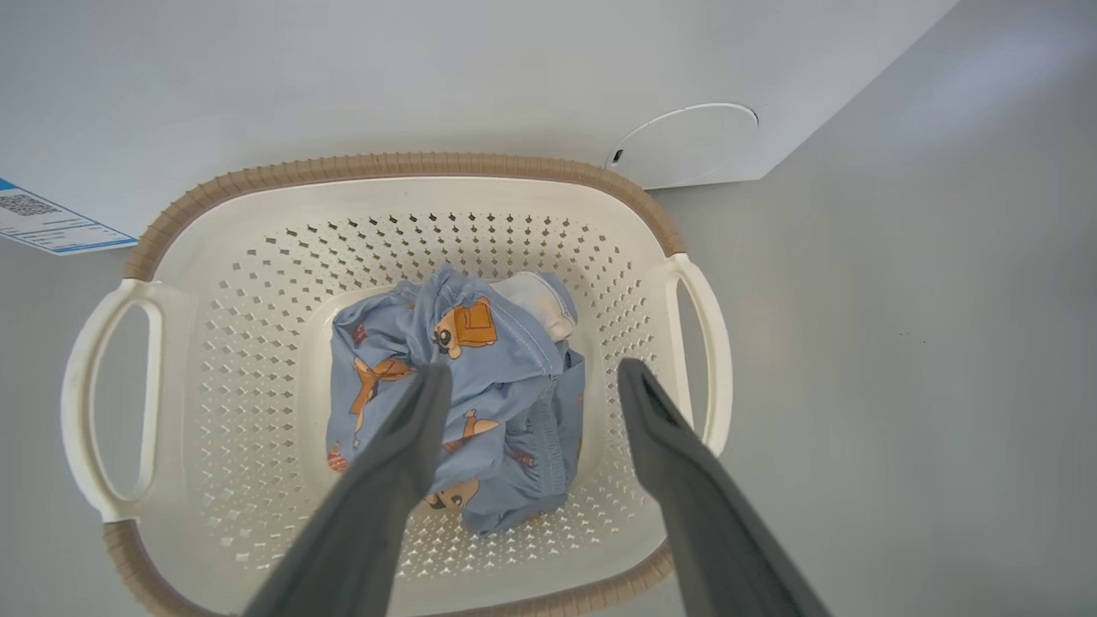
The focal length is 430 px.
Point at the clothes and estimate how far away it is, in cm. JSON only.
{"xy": [506, 343], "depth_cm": 24.8}
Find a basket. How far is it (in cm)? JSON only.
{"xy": [393, 163], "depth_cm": 24.2}
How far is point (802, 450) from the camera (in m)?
0.356
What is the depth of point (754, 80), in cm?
23.9
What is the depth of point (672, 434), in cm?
7.9
